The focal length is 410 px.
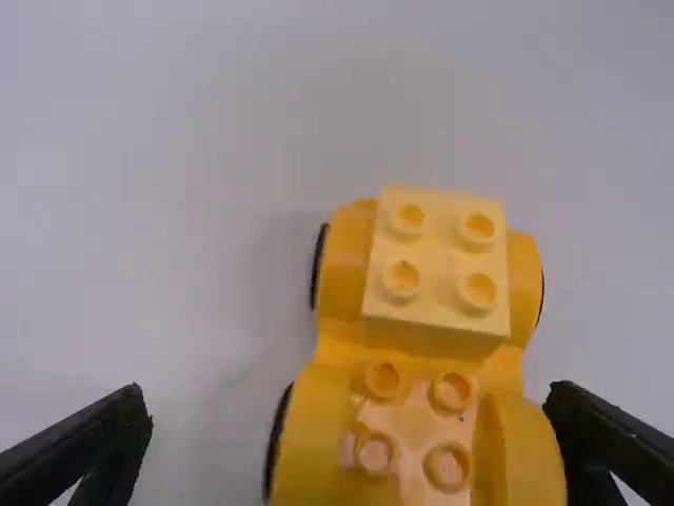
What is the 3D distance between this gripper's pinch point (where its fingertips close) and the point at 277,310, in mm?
44

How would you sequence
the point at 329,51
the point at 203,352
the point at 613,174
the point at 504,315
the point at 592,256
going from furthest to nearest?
1. the point at 329,51
2. the point at 613,174
3. the point at 592,256
4. the point at 203,352
5. the point at 504,315

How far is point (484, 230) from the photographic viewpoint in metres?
0.10

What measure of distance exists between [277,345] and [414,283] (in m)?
0.05

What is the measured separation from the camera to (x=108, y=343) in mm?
121

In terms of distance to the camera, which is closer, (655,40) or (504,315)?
(504,315)

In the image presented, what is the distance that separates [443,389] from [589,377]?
5.9 centimetres

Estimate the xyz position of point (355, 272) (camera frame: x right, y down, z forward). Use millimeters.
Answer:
(2, 4, 99)

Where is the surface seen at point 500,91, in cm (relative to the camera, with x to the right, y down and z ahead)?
(7.2, -7.7, 19.0)

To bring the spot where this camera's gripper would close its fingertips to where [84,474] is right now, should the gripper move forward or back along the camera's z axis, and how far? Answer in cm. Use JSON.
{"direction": "back", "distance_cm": 2.2}

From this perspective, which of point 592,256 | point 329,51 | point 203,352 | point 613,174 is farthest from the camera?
point 329,51

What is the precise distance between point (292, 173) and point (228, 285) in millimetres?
52

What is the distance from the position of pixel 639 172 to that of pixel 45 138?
0.790ft

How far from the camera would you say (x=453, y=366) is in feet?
0.31

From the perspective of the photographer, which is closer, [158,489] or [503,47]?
[158,489]

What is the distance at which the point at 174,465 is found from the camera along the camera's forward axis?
10.5 centimetres

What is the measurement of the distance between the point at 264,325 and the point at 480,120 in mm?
127

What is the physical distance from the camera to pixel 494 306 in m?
0.09

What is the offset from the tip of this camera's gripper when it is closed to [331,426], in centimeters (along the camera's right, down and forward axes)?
(-0.3, -0.2, -1.6)

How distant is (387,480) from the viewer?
8.1 cm

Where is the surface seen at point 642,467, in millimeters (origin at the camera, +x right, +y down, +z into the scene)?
(47, 34, 65)

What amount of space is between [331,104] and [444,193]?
97 mm

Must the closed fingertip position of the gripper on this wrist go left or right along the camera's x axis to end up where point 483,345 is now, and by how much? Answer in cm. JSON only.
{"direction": "right", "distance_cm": 2.9}

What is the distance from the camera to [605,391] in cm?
11.9

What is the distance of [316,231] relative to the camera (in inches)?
5.68

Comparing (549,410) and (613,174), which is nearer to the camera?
(549,410)

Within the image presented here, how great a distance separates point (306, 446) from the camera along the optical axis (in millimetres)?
77
